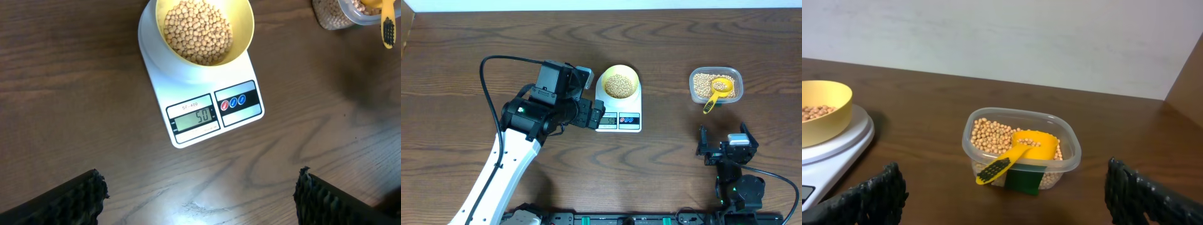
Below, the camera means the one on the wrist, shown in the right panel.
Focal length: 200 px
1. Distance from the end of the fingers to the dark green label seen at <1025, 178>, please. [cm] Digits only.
18.0
